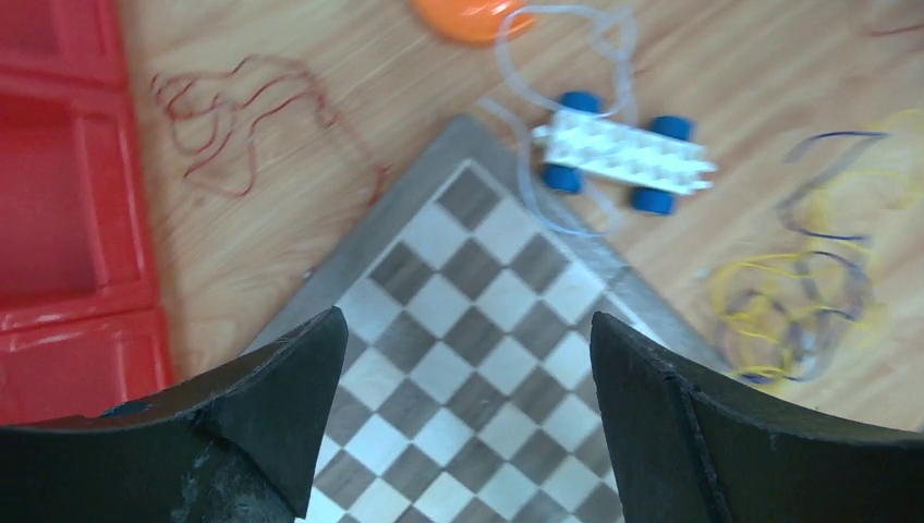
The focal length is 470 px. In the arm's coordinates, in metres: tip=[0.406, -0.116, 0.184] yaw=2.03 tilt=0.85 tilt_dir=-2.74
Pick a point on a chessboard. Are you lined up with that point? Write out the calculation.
Chessboard: at (481, 274)
Where the gripper would land if it went straight down: (451, 284)
Offset right in the picture ≈ 0.017 m
Offset up in the picture ≈ 0.006 m
Picture right, in the arm's axes = (cos(yaw), sin(yaw)) = (cos(2.03), sin(2.03)) = (-0.443, 0.896)
Picture up, in the arm's axes = (-sin(yaw), cos(yaw)) = (-0.896, -0.443)
Move = offset right × picture right + offset up × picture up = 0.017 × (-0.443, 0.896) + 0.006 × (-0.896, -0.443) = (-0.013, 0.013) m
New position = tip + move = (0.406, -0.116) + (-0.013, 0.013) = (0.393, -0.103) m
Length of the move = √((-0.013)² + 0.013²) = 0.018 m
Lined up (within 0.02 m)? 0.018 < 0.02, so yes
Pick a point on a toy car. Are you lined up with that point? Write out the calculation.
Toy car: at (625, 153)
Where the gripper would land if it went straight down: (451, 284)
Offset right in the picture ≈ 0.107 m
Offset up in the picture ≈ 0.082 m
Picture right, in the arm's axes = (cos(yaw), sin(yaw)) = (cos(2.03), sin(2.03)) = (-0.443, 0.896)
Picture up, in the arm's axes = (-sin(yaw), cos(yaw)) = (-0.896, -0.443)
Move = offset right × picture right + offset up × picture up = 0.107 × (-0.443, 0.896) + 0.082 × (-0.896, -0.443) = (-0.121, 0.060) m
New position = tip + move = (0.406, -0.116) + (-0.121, 0.060) = (0.285, -0.056) m
Length of the move = √((-0.121)² + 0.060²) = 0.135 m
Lined up (within 0.02 m)? 0.135 ≥ 0.02, so no
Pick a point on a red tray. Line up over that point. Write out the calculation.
Red tray: at (67, 196)
Where the gripper would land if it went straight down: (451, 284)
Offset right in the picture ≈ -0.235 m
Offset up in the picture ≈ 0.052 m
Picture right, in the arm's axes = (cos(yaw), sin(yaw)) = (cos(2.03), sin(2.03)) = (-0.443, 0.896)
Picture up, in the arm's axes = (-sin(yaw), cos(yaw)) = (-0.896, -0.443)
Move = offset right × picture right + offset up × picture up = -0.235 × (-0.443, 0.896) + 0.052 × (-0.896, -0.443) = (0.058, -0.234) m
New position = tip + move = (0.406, -0.116) + (0.058, -0.234) = (0.464, -0.350) m
Length of the move = √(0.058² + (-0.234)²) = 0.241 m
Lined up before the move (within 0.02 m)? 0.241 ≥ 0.02, so no
